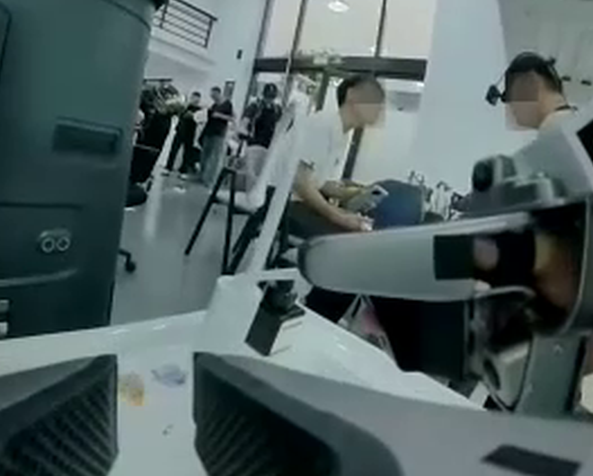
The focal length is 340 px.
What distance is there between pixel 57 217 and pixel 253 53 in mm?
6584

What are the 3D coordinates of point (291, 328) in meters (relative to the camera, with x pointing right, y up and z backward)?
(-0.003, -0.127, -0.497)

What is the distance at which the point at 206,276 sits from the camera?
195.2 cm

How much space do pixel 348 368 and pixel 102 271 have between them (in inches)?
16.64

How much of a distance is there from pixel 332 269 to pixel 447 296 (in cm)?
4.7

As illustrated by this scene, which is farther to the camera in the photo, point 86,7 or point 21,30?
point 86,7

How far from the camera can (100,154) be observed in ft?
1.42

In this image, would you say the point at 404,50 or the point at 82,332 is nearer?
the point at 82,332

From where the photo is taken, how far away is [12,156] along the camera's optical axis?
30.9cm

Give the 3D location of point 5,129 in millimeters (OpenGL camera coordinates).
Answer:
(-338, 128, -290)

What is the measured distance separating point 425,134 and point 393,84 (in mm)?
1137

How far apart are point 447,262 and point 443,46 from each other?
5133 millimetres

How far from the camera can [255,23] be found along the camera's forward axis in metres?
5.83

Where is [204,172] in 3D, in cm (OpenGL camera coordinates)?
(-136.9, 99.7, -501.6)

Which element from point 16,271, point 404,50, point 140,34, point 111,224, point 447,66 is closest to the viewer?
point 16,271

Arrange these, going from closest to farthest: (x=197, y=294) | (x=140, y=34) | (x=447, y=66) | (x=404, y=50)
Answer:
1. (x=140, y=34)
2. (x=197, y=294)
3. (x=447, y=66)
4. (x=404, y=50)

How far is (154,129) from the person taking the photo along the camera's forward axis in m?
3.28

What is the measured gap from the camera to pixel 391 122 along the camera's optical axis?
17.036 ft

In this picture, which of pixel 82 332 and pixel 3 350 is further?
pixel 82 332

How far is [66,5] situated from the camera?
11.86 inches

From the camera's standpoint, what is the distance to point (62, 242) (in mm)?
417

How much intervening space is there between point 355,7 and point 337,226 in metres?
5.29

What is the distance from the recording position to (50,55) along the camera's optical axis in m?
0.31
